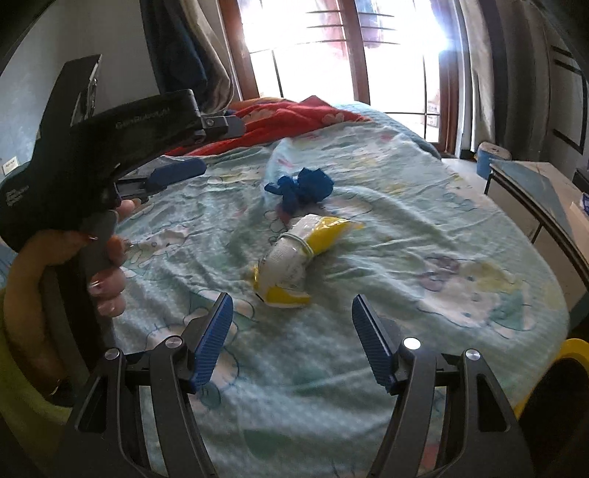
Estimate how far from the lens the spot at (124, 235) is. Somewhere near 12.6 inches.
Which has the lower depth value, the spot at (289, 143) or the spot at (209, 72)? That's the spot at (289, 143).
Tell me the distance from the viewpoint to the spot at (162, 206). That's 13.8 inches.
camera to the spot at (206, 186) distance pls The camera is 14.3 inches from the spot at (206, 186).
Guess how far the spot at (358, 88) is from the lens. Depth: 51.6 inches.
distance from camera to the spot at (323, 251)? It's 7.1 inches away.
